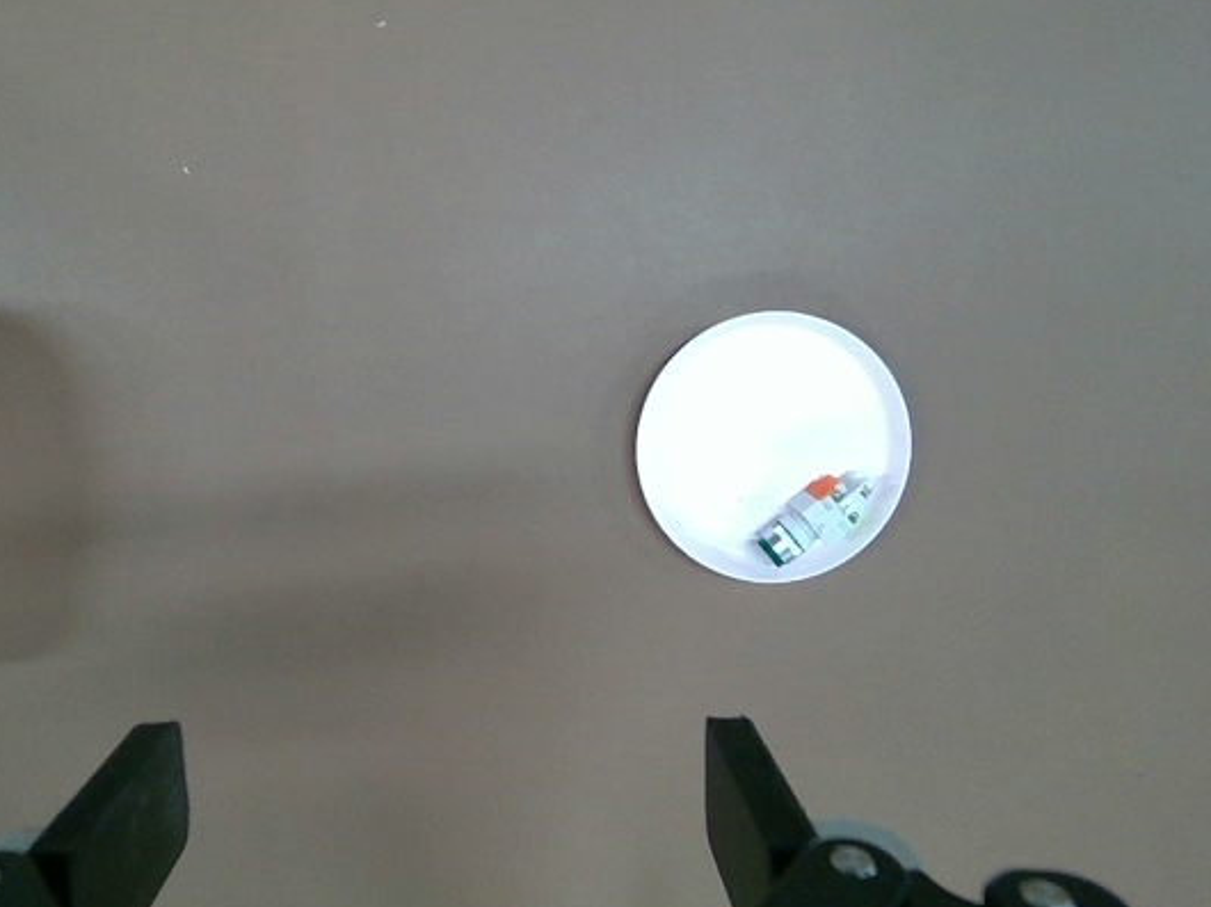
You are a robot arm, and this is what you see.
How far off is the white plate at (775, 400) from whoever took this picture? around 60.4 cm
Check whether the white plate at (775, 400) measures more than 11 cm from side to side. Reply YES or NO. YES
